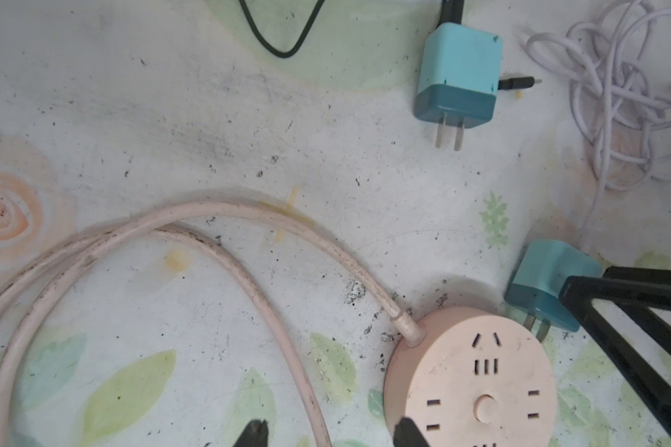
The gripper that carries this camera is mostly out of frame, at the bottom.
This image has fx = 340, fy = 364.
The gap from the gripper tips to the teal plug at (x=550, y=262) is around 179 mm.
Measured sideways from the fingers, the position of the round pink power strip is 77 mm to the right.
